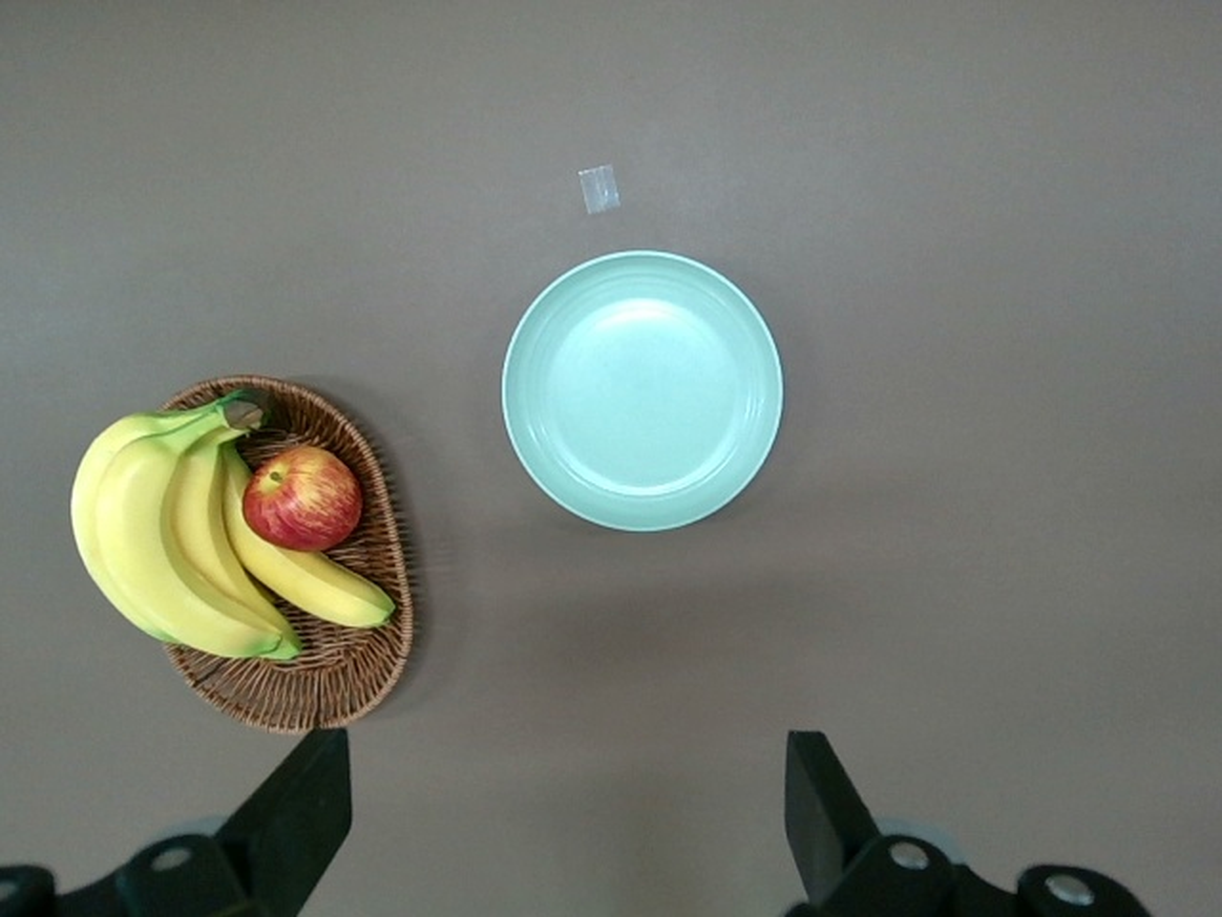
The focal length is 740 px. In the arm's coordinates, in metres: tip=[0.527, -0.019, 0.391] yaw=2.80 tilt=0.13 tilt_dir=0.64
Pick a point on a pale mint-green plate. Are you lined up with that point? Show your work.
Pale mint-green plate: at (642, 363)
Where the gripper would land: (640, 448)
Offset right in the image: about 0.003 m
Offset up in the image: about 0.061 m
Image right, in the arm's axes = (cos(yaw), sin(yaw)) = (cos(2.80), sin(2.80)) = (-0.942, 0.335)
Image up, in the arm's axes = (-sin(yaw), cos(yaw)) = (-0.335, -0.942)
Move = offset right * image right + offset up * image up = 0.003 * (-0.942, 0.335) + 0.061 * (-0.335, -0.942) = (-0.023, -0.056) m
Goal = tip + move = (0.527, -0.019) + (-0.023, -0.056) = (0.504, -0.075) m
Length of the move = sqrt((-0.023)^2 + (-0.056)^2) = 0.061 m
Lined up (within 0.02 m)? 0.061 >= 0.02, so no
